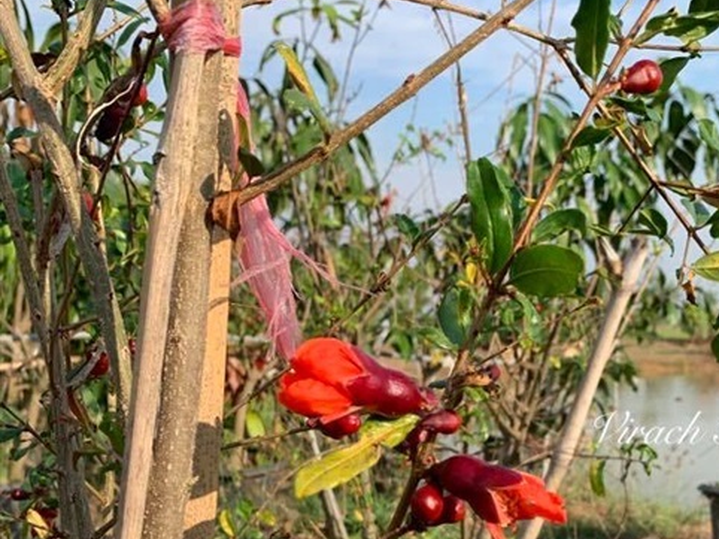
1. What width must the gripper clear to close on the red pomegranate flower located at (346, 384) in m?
0.028
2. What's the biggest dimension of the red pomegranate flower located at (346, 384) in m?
0.057
